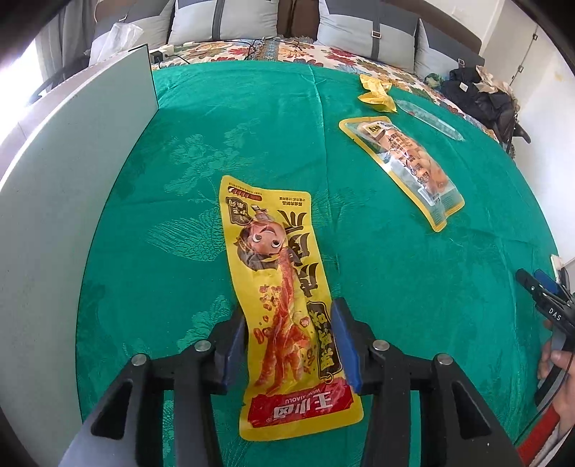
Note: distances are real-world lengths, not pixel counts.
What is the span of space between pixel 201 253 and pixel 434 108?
0.555m

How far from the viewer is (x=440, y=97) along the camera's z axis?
67.8 cm

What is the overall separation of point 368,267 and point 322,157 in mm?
111

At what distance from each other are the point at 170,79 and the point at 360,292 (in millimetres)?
434

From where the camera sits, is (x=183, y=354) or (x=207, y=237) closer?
(x=183, y=354)

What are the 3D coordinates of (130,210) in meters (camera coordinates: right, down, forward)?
(-0.130, -0.029, 0.144)

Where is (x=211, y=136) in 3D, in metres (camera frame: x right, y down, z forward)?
(-0.079, -0.110, 0.192)

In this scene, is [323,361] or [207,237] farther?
[207,237]

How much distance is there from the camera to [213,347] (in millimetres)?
75

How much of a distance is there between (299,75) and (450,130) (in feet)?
0.944

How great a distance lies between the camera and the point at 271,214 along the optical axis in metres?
0.152

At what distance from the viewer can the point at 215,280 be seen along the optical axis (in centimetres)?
13.1

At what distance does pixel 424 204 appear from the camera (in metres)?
0.173

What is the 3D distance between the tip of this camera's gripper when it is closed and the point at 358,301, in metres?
0.045

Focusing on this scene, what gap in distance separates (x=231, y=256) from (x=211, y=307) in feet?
0.110

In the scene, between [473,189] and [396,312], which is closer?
[396,312]

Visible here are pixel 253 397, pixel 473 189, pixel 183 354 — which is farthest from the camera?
pixel 473 189

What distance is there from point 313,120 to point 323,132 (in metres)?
0.027

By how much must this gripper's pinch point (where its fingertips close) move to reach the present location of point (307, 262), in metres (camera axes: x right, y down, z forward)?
(0.011, -0.025, 0.009)

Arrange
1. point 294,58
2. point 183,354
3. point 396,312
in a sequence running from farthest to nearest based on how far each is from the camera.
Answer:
1. point 294,58
2. point 396,312
3. point 183,354

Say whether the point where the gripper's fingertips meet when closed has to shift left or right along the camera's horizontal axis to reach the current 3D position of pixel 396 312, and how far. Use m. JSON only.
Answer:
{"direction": "right", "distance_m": 0.074}

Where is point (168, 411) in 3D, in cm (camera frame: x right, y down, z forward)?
(-7.2, 9.7, 8.8)

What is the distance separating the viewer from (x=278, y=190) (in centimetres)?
16.8

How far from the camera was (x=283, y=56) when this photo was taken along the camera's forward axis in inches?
21.63

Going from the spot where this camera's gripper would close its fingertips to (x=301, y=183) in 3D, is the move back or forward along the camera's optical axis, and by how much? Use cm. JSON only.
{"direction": "forward", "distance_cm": 4.4}

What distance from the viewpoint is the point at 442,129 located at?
0.285 m

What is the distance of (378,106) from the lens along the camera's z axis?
9.96 inches
